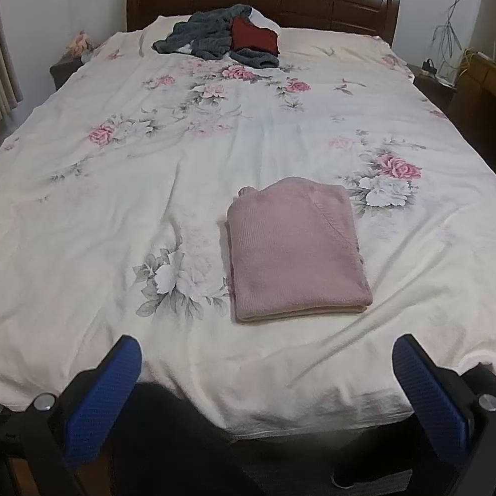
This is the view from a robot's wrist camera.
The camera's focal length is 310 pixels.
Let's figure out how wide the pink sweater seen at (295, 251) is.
21.7 cm

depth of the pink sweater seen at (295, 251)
48.2 cm

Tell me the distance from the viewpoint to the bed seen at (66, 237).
49.6 cm

